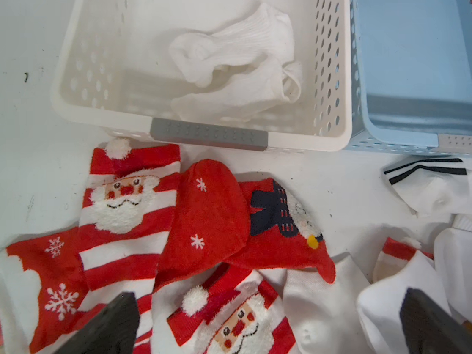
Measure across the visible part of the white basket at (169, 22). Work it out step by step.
Actual size ≈ 20.9 cm
Edge pixels: (69, 22), (349, 22)
Size in the image = 349 − 69 = 280 px
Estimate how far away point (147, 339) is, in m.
0.223
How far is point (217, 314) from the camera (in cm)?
23.2
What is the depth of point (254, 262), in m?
0.232
